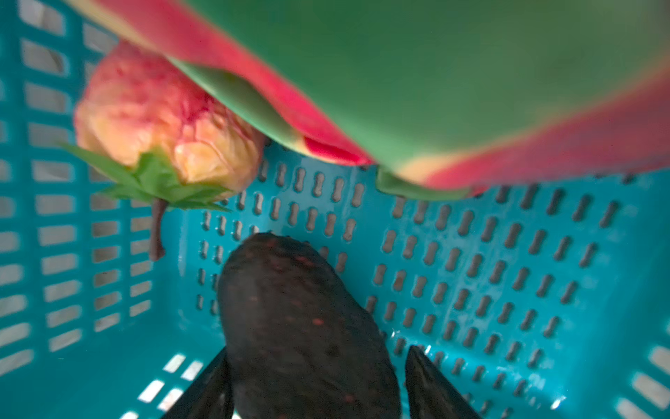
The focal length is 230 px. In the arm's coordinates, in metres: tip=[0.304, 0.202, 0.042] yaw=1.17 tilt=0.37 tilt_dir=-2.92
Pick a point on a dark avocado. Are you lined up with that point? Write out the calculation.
Dark avocado: at (301, 318)
Going straight down, the gripper lands at: (321, 356)
Gap right in the picture ≈ -0.004 m
Gap up in the picture ≈ 0.023 m
Picture right, in the arm's axes = (cos(yaw), sin(yaw)) = (cos(1.17), sin(1.17)) = (0.390, 0.921)
Picture up, in the arm's axes = (-sin(yaw), cos(yaw)) = (-0.921, 0.390)
Move = gap right * picture right + gap up * picture up = -0.004 * (0.390, 0.921) + 0.023 * (-0.921, 0.390) = (-0.023, 0.005) m
New position = tip + move = (0.304, 0.202) + (-0.023, 0.005) = (0.281, 0.207) m
Length of the move = sqrt((-0.023)^2 + 0.005^2) = 0.024 m
Lined up (within 0.02 m)? 0.024 >= 0.02, so no
